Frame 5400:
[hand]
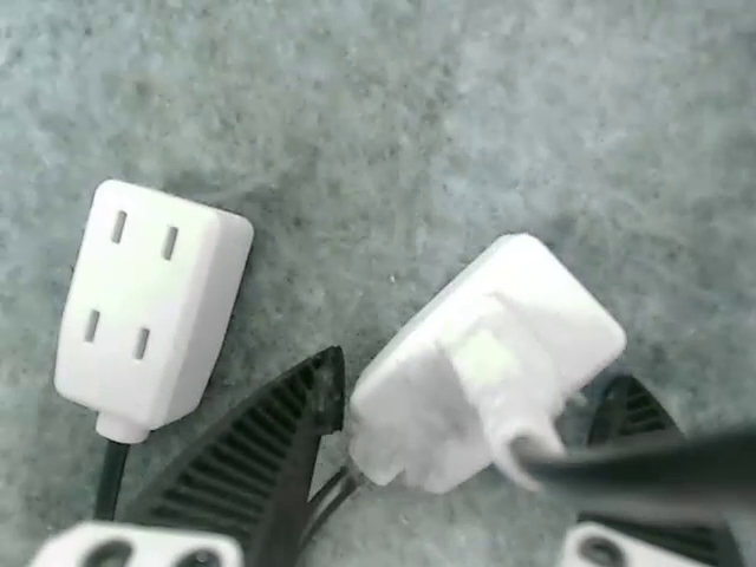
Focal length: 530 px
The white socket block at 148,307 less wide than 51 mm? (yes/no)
yes
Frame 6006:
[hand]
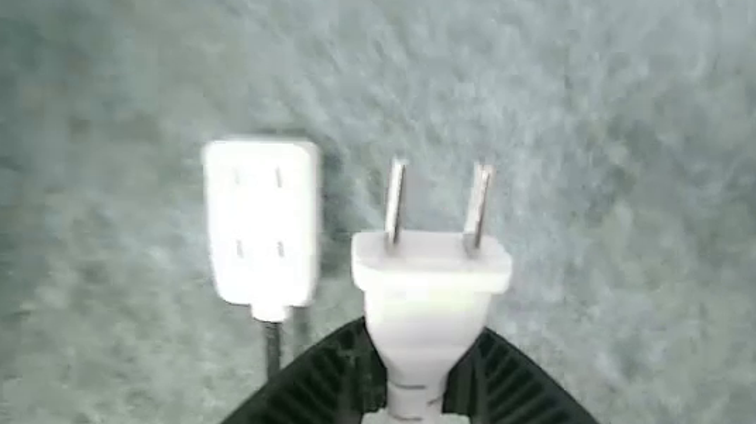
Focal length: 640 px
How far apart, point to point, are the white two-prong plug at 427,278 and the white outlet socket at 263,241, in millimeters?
about 101 mm
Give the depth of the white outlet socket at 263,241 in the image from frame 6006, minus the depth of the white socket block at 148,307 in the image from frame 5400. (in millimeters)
81 mm
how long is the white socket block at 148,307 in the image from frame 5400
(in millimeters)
about 57 mm
